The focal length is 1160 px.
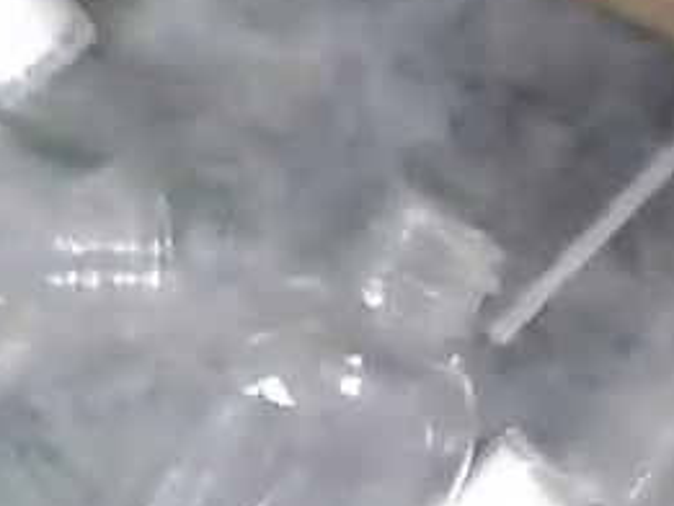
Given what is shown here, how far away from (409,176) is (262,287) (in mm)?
27

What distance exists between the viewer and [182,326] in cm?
17.9

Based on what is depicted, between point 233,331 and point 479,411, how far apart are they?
4.1 centimetres

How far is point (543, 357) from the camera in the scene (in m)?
0.184

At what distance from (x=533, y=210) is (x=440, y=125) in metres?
0.019

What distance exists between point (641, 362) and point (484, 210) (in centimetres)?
3.5

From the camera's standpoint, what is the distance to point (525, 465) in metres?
0.184

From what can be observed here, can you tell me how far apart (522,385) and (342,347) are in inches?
1.14

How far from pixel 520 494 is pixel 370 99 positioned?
6.6cm

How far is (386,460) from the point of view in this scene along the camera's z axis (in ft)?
0.608

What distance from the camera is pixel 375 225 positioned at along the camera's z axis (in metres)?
0.178

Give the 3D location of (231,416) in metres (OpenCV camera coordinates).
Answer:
(-0.017, 0.026, 0.182)

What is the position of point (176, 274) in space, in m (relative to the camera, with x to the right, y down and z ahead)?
(-0.024, 0.003, 0.177)

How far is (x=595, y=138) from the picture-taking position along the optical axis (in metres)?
0.177

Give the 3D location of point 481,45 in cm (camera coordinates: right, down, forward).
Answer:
(2.0, -2.9, 17.2)

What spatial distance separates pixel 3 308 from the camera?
0.176 metres

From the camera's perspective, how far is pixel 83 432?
181 mm

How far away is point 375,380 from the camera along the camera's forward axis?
183 millimetres
